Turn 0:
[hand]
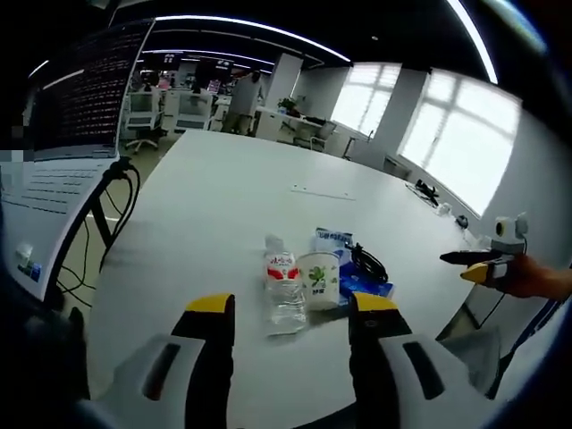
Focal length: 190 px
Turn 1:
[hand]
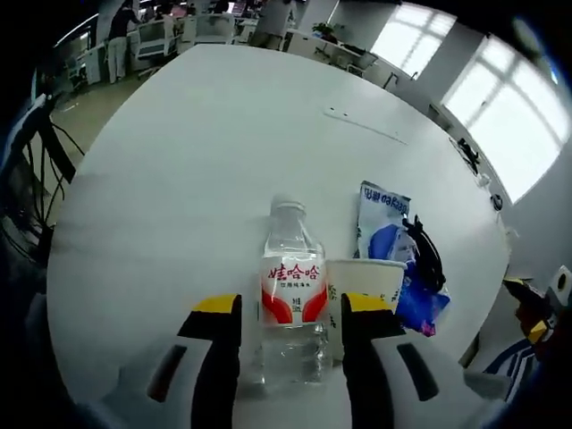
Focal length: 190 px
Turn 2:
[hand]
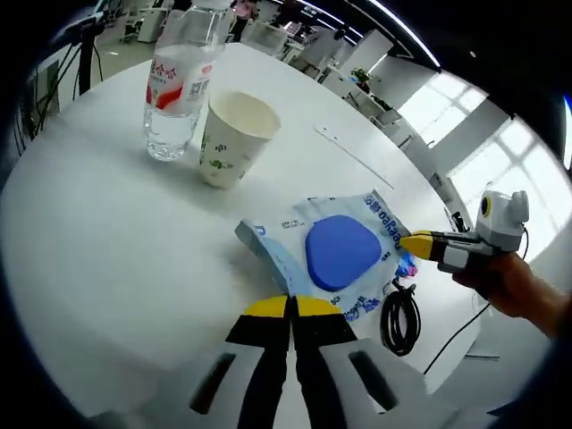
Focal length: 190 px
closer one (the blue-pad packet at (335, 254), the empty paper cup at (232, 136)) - the empty paper cup
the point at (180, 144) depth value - 157 millimetres
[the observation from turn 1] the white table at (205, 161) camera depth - 219 millimetres
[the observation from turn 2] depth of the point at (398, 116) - 2478 millimetres
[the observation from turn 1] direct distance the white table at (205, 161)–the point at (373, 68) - 3809 millimetres
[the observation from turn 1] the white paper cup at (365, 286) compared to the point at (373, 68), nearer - the white paper cup at (365, 286)
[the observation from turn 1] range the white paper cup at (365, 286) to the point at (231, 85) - 444 millimetres
